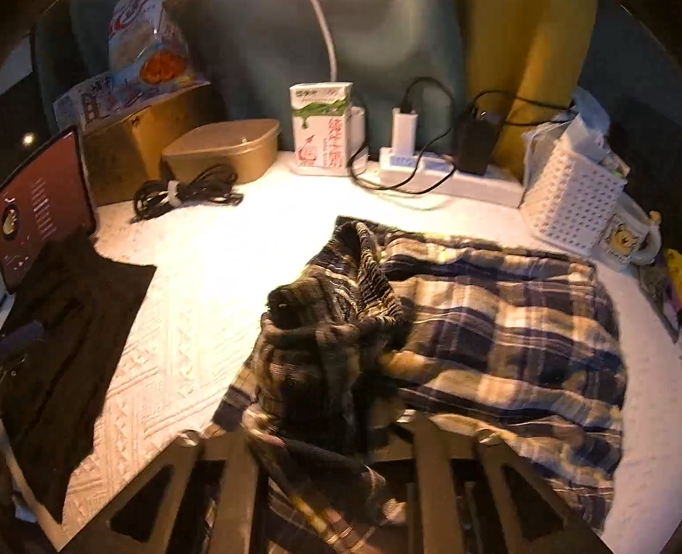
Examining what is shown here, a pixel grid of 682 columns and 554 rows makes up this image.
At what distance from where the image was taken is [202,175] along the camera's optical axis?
0.953 ft

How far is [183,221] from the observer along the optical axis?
27.2 cm

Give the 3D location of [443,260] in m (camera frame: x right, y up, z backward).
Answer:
(0.066, 0.011, -0.166)

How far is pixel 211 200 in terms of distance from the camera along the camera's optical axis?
294 millimetres

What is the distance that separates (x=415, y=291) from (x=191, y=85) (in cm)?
43.2

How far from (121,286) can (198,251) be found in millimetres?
89

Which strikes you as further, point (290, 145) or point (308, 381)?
point (290, 145)

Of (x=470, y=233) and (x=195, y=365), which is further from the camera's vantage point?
(x=470, y=233)

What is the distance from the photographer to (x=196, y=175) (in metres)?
0.31

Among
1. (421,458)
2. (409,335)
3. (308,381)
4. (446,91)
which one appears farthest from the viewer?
(446,91)

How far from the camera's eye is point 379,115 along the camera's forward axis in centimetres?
30.9

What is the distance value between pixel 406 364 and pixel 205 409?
0.402ft

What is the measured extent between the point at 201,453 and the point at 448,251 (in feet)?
0.56

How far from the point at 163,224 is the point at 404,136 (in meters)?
0.31

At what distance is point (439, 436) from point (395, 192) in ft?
0.89

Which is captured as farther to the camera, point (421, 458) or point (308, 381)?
point (308, 381)

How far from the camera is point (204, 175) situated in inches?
11.47

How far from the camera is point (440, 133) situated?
0.29m

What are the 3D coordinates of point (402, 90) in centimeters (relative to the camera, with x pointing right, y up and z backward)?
(7.5, 22.7, -26.5)

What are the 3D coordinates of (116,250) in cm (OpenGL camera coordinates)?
(-27.0, 3.9, -24.5)

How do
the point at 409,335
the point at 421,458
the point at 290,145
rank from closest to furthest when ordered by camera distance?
1. the point at 421,458
2. the point at 409,335
3. the point at 290,145

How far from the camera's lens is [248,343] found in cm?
16.7

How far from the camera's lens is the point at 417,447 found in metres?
0.07
